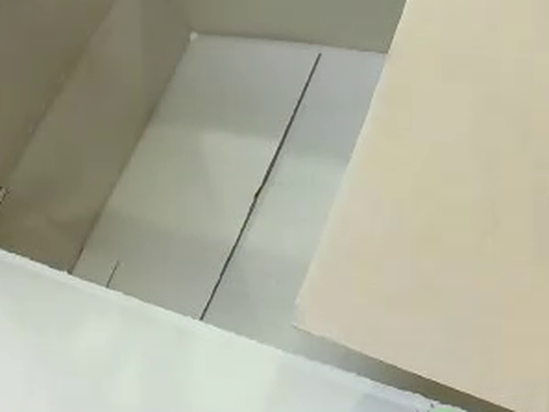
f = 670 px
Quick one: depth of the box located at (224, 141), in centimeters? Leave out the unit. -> 49.5
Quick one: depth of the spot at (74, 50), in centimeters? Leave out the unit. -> 43.4
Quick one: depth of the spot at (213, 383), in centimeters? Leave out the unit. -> 30.3
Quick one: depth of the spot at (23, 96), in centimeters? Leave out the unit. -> 40.0
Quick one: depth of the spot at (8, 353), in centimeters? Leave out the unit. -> 33.7
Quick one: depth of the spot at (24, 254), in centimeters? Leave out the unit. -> 43.8
